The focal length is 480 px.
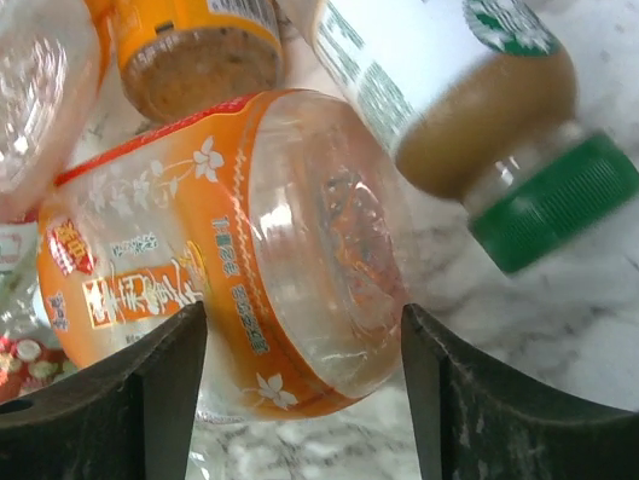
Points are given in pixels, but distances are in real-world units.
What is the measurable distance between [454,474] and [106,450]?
0.216 feet

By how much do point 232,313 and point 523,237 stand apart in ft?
0.259

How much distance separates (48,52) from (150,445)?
13.2cm

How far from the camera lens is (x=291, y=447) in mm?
219

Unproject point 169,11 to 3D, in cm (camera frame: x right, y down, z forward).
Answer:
(-5.1, -7.8, 16.4)

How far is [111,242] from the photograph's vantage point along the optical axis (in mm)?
163

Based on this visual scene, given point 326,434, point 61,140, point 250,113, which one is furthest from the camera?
point 326,434

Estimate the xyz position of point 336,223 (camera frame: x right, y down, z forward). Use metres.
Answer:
(0.005, -0.005, 0.137)

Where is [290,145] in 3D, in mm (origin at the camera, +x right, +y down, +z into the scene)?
(-8, -26, 131)

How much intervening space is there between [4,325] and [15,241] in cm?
7.2

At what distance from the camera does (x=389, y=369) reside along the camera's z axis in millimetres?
149

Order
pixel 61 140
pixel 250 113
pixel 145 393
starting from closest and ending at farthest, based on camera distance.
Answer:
1. pixel 145 393
2. pixel 250 113
3. pixel 61 140

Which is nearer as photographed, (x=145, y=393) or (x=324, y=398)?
(x=145, y=393)

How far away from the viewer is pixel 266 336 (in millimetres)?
130

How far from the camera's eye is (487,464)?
73 mm

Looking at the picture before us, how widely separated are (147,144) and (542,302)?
5.36 inches

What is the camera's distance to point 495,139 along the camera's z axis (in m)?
0.111

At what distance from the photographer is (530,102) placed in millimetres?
109

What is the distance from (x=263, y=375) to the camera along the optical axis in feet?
0.442

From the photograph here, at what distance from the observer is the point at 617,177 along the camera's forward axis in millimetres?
107

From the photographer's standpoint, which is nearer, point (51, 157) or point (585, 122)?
point (585, 122)

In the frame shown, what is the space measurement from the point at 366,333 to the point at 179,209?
2.58 inches

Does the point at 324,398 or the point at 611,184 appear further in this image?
the point at 324,398
